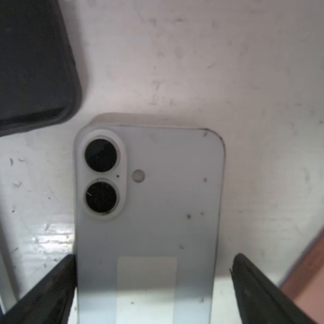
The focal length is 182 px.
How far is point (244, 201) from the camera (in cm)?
9.8
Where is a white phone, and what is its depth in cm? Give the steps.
Position in the image: (150, 196)
Edges: (75, 223), (218, 223)
Apparent size = 218 - 75 = 143 px
Real size ~ 6.8 cm
Distance from the camera = focal length * real size / apparent size = 182 * 6.8 / 143 = 8.7 cm
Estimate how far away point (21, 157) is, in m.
0.09
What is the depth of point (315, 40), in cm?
8.7
